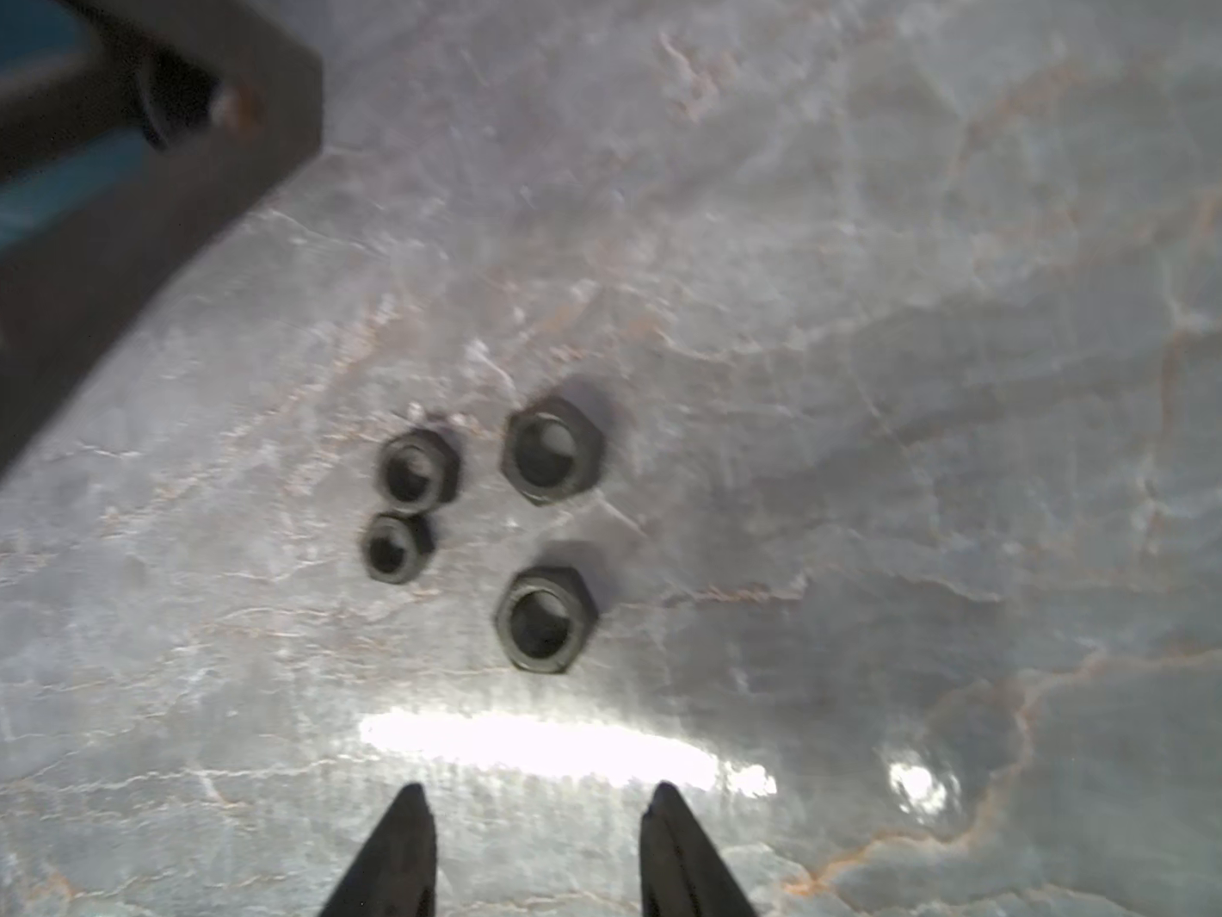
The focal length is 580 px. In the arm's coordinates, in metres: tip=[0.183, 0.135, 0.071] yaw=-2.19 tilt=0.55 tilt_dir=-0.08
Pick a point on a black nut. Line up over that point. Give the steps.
Black nut: at (547, 611)
Spot straight below the gripper: (599, 702)
Offset right in the picture ≈ -0.013 m
Offset up in the picture ≈ 0.022 m
Picture right, in the arm's axes = (cos(yaw), sin(yaw)) = (cos(-2.19), sin(-2.19)) = (-0.580, -0.814)
Picture up, in the arm's axes = (-sin(yaw), cos(yaw)) = (0.814, -0.580)
Move = offset right × picture right + offset up × picture up = -0.013 × (-0.580, -0.814) + 0.022 × (0.814, -0.580) = (0.025, -0.002) m
New position = tip + move = (0.183, 0.135) + (0.025, -0.002) = (0.208, 0.133) m
Length of the move = √(0.025² + (-0.002)²) = 0.025 m
Lined up before moving (within 0.02 m)? 0.025 ≥ 0.02, so no
